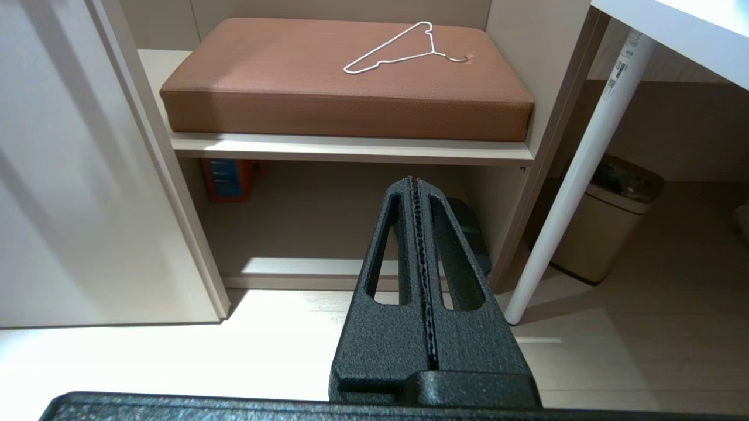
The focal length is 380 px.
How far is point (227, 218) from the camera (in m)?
1.084
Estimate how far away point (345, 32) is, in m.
0.930
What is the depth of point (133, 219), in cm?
68.0
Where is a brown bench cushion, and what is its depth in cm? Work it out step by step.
Position in the image: (328, 88)
Endpoints: (172, 73), (521, 84)
Size in the image = √((521 − 172)² + (84 − 73)²) = 349 px
Actual size ≈ 68.6 cm
Distance = focal length × actual size ÷ size in the image = 380 × 68.6 ÷ 349 = 74.7 cm
